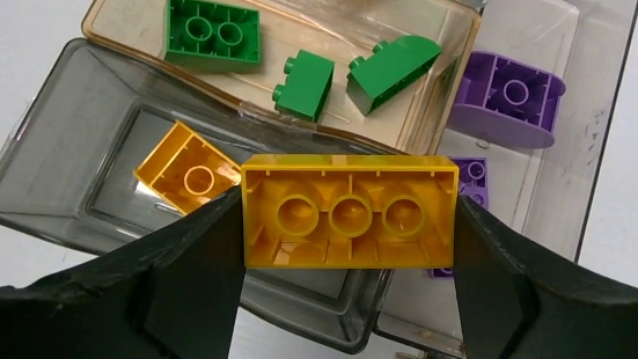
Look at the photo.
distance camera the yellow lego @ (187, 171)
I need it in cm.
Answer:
about 20.1cm
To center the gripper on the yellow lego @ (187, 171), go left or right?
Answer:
left
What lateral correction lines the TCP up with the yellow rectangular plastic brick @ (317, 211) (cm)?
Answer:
left: 0.8cm
